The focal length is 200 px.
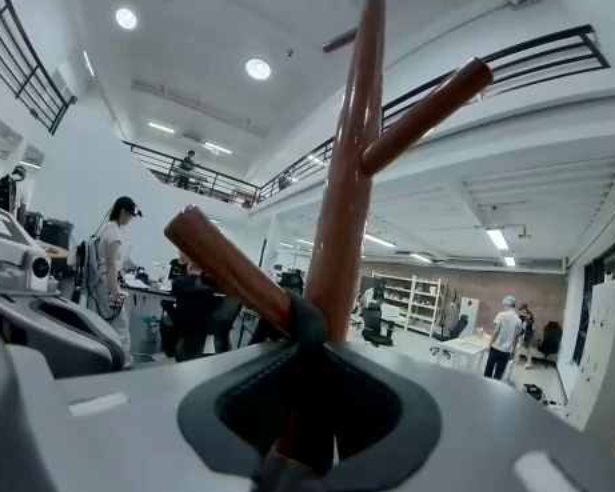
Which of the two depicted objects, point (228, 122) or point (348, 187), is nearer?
point (348, 187)

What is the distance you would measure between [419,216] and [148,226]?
5.373 meters

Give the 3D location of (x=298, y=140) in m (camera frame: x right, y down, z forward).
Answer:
(-0.303, -3.126, 5.572)

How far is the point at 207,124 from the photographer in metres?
6.546

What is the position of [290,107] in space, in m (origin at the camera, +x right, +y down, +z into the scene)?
(-0.559, -4.113, 5.277)

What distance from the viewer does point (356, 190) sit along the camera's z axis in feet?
0.407

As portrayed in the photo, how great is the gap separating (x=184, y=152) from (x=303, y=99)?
633.6 centimetres

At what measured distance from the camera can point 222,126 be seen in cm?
656.1

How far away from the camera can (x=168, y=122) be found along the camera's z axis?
253.48 inches

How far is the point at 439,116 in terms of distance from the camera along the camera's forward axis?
89 mm

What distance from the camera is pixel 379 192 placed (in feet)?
7.648

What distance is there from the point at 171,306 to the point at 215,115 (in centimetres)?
662.3

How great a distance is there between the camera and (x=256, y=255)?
296.86 inches

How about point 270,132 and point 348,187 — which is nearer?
point 348,187

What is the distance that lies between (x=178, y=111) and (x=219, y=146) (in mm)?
2264

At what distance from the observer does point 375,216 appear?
3.892 m

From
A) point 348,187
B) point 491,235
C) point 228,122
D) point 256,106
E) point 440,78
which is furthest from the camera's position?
point 228,122
